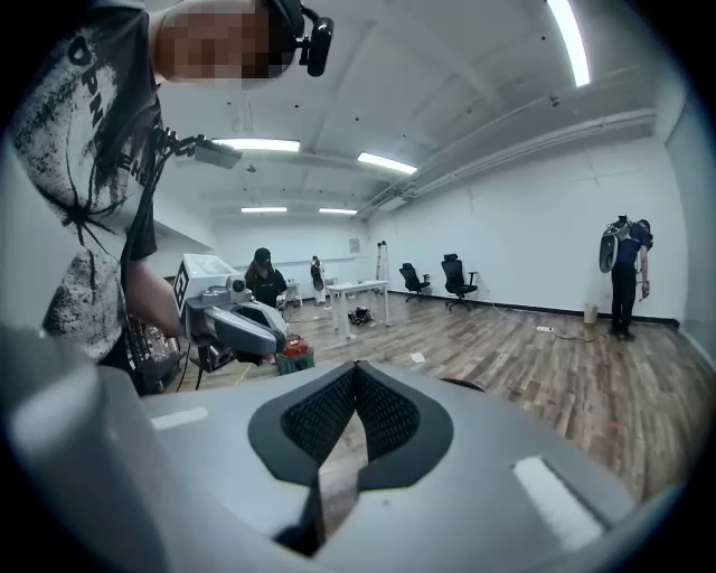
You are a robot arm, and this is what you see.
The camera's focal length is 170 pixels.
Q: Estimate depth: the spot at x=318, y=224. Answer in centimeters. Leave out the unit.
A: 530.0
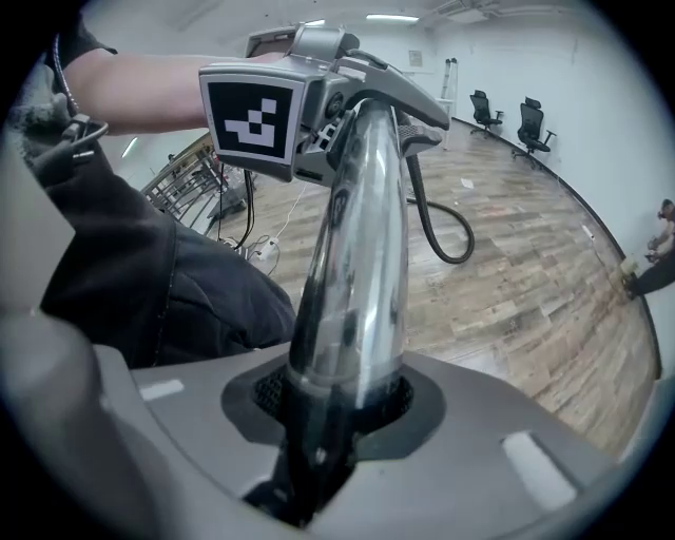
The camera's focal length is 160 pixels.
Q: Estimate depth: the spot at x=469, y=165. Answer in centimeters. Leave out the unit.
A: 157.8
